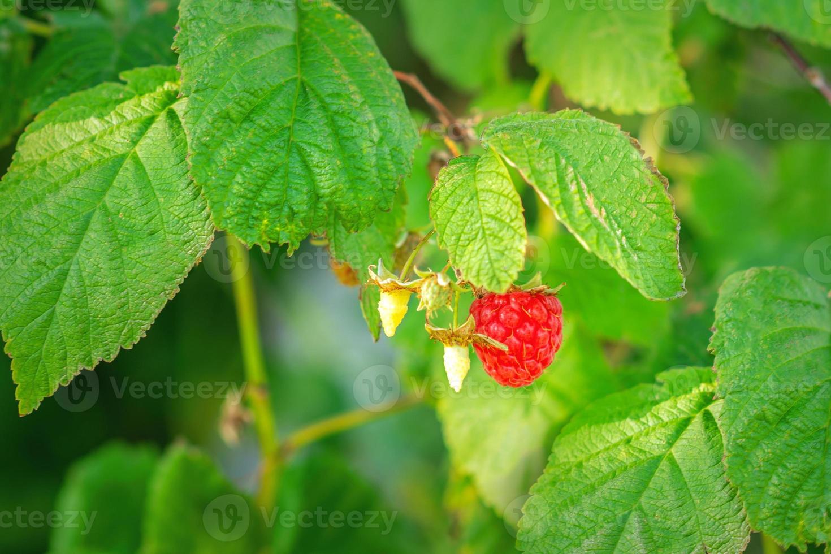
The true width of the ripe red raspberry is 0.8 inches.
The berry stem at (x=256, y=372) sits 11.8 inches from the camera.
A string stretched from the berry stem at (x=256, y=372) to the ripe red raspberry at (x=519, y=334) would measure 4.7 inches.
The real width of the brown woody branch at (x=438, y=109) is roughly 0.1 inches.
